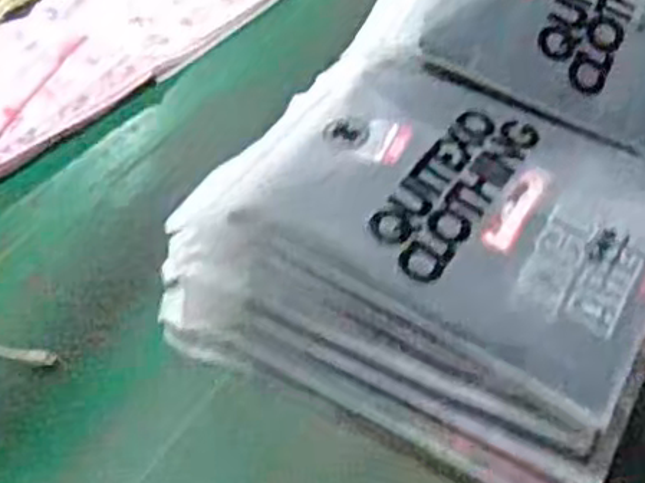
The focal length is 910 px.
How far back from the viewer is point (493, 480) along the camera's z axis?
654mm

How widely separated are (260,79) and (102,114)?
0.192 meters

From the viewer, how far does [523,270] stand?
637 millimetres

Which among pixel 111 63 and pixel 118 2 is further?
pixel 118 2

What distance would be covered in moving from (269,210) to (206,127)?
15.88 inches

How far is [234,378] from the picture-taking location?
73.8 centimetres

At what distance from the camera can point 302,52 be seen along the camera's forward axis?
1.130m

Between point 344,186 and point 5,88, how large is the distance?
524mm

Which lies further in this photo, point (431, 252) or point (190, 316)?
point (190, 316)

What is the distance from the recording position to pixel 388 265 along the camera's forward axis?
63.2 centimetres

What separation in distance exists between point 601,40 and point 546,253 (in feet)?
0.738

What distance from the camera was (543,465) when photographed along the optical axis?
2.050 feet

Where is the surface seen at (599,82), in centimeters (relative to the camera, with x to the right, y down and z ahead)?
(23.2, -13.3, 75.4)

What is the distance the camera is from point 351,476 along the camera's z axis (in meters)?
0.692

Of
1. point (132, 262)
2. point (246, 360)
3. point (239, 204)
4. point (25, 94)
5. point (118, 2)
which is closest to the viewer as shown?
point (239, 204)

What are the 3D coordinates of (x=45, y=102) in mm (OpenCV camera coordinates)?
(-307, -154, 1011)

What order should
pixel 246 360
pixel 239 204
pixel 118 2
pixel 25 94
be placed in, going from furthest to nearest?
pixel 118 2
pixel 25 94
pixel 246 360
pixel 239 204

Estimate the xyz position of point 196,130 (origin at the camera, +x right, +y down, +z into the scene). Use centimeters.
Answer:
(-14.3, -12.6, 103.0)

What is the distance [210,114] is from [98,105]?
0.127m

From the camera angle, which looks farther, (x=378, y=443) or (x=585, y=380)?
(x=378, y=443)

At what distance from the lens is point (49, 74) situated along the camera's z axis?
3.409 feet

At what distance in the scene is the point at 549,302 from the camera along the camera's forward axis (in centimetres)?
62.2

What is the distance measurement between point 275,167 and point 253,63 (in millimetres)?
446
